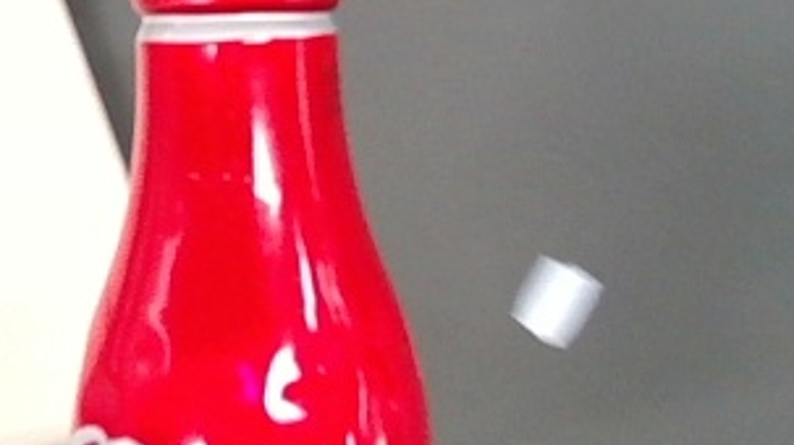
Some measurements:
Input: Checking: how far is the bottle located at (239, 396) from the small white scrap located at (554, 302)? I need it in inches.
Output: 11.1 inches
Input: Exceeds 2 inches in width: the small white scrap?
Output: no
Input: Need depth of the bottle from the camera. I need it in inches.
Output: 4.9 inches
